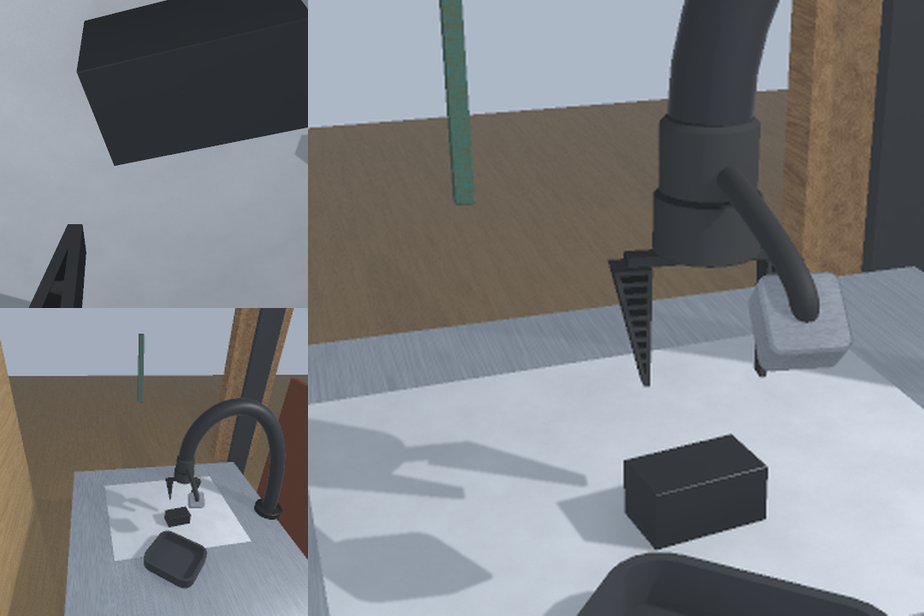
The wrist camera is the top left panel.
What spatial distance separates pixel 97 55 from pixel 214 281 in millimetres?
200

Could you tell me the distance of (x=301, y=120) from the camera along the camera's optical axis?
0.155 meters

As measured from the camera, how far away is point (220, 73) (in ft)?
0.459

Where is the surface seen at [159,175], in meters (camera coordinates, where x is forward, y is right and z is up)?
(0.222, 0.003, -0.011)

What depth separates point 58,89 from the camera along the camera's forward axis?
0.605ft

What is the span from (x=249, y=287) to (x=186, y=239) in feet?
0.240

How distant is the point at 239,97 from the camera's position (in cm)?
14.7

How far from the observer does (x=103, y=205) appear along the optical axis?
0.774 feet

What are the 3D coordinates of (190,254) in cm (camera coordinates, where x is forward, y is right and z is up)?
(27.1, 2.3, -6.2)

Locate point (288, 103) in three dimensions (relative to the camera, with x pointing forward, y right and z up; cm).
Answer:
(15.0, 4.6, 1.7)

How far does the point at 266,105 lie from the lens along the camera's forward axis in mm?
150

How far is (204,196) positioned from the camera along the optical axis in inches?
9.25

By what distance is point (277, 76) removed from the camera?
5.59 inches

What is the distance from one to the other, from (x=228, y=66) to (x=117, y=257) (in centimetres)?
16.6

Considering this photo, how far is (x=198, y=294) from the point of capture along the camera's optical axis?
303 millimetres
